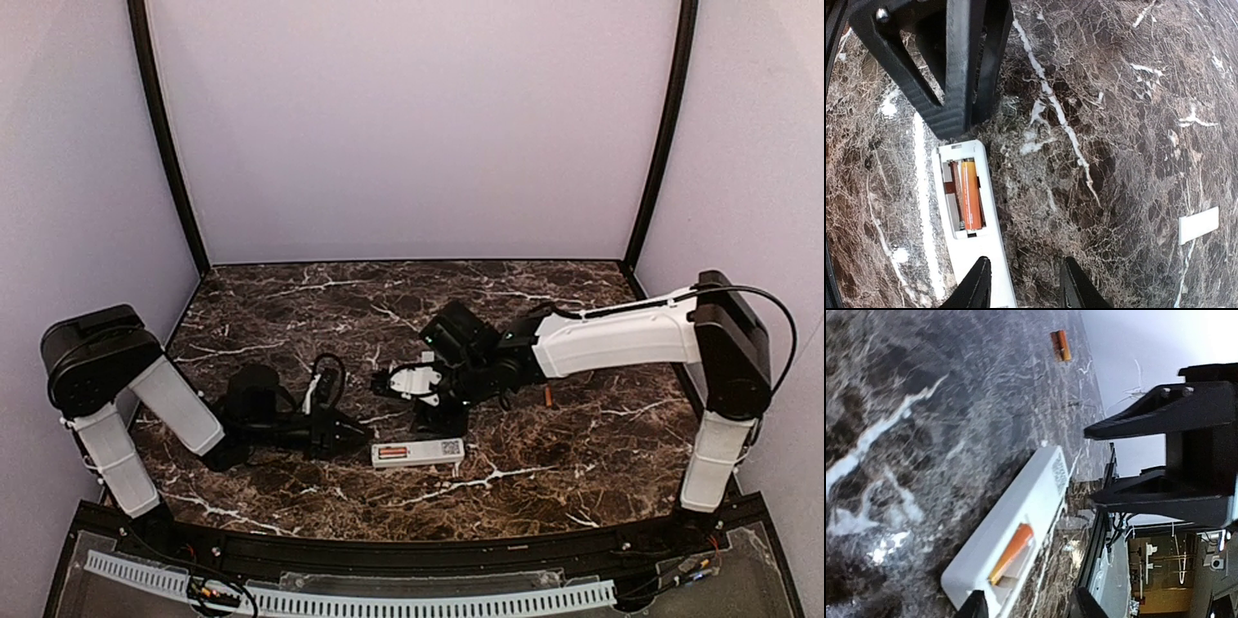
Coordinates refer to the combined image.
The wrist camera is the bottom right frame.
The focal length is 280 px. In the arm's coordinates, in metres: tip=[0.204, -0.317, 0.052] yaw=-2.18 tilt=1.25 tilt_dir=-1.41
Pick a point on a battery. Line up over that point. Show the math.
Battery: at (1012, 553)
Where the gripper would land: (951, 590)
Gap right in the picture ≈ 0.029 m
Gap up in the picture ≈ 0.016 m
Picture right, in the arm's axes = (cos(yaw), sin(yaw)) = (cos(-2.18), sin(-2.18)) = (-0.572, -0.820)
Picture up, in the arm's axes = (-sin(yaw), cos(yaw)) = (0.820, -0.572)
Move = gap right × picture right + gap up × picture up = 0.029 × (-0.572, -0.820) + 0.016 × (0.820, -0.572) = (-0.003, -0.033) m
New position = tip + move = (0.204, -0.317) + (-0.003, -0.033) = (0.201, -0.350) m
Distance to move = √((-0.003)² + (-0.033)²) = 0.033 m
Lined up before the move (within 0.02 m)? 0.033 ≥ 0.02, so no
